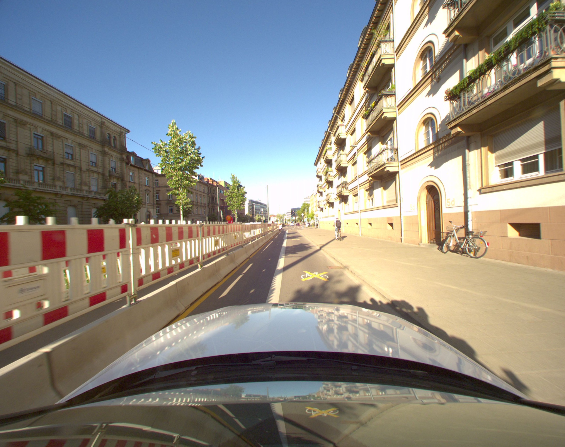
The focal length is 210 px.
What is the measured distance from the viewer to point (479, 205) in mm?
7333

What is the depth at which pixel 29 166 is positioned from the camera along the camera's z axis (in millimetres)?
23935

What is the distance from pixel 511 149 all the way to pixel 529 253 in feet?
10.1

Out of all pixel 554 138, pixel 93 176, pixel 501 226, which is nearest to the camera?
pixel 554 138

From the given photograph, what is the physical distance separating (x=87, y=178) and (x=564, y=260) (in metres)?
44.4

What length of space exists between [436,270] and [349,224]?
60.3ft

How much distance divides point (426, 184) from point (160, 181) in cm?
6398

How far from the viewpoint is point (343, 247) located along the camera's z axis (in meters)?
11.9

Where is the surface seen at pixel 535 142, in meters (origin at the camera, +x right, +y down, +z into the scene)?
(6.76, -2.13, 5.74)

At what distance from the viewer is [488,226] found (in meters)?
6.99

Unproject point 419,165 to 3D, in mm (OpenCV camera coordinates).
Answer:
(6647, -2770, 10536)

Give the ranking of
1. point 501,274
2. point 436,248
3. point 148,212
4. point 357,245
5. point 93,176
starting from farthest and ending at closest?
point 148,212 → point 93,176 → point 357,245 → point 436,248 → point 501,274

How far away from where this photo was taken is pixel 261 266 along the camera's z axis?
25.2 feet

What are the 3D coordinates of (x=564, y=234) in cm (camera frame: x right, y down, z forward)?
(664, 29, 506)

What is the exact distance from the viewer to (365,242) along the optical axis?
1325 centimetres

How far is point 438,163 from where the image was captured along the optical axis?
9.20m

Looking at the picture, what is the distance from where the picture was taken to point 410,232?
11621 mm

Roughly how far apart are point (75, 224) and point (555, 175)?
42.6 meters

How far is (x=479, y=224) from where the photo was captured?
23.9 feet

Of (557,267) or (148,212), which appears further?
(148,212)

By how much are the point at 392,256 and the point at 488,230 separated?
3.05 meters

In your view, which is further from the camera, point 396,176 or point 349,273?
point 396,176
